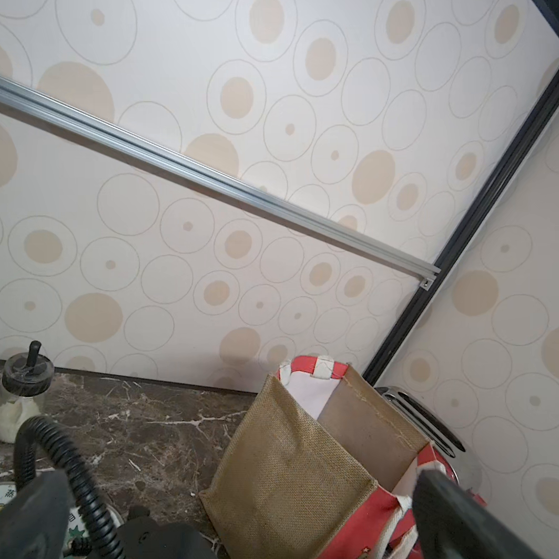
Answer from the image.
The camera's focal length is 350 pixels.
Right now, the canvas bag near (302, 505) is 39.8cm from the gripper tips.
